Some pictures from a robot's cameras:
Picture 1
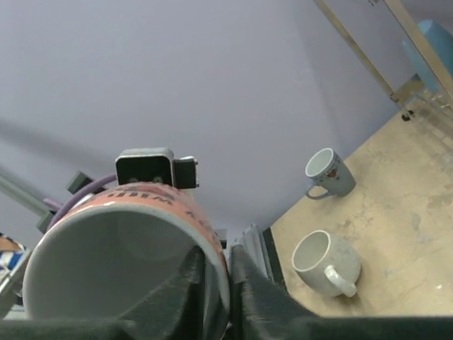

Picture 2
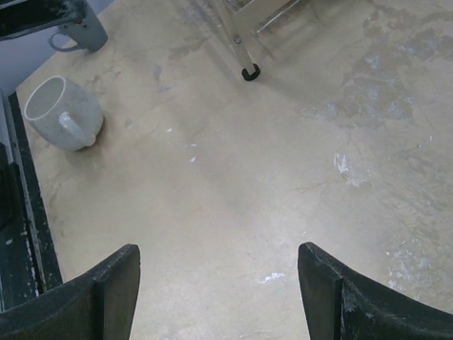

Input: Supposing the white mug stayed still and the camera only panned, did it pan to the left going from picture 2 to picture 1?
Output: yes
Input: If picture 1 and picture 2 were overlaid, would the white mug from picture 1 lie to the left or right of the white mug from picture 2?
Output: right
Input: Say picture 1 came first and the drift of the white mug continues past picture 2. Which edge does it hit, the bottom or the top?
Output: the top
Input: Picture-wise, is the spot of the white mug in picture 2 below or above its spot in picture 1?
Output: above
